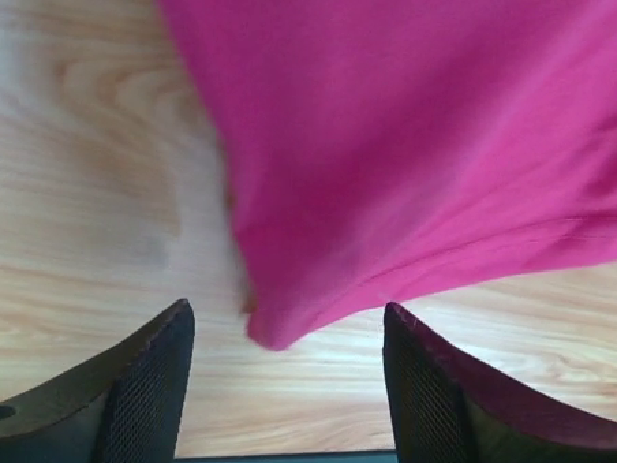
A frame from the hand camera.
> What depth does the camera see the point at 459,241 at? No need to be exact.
Roughly 7 in from the viewpoint.
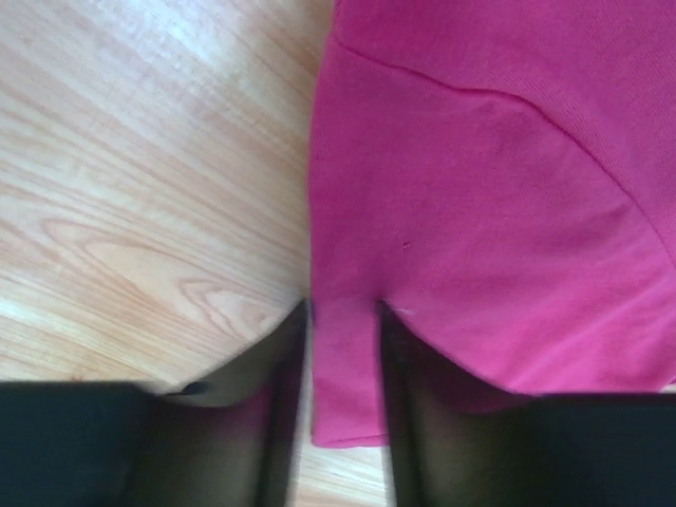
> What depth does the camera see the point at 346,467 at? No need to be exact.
Roughly 10 in from the viewpoint.
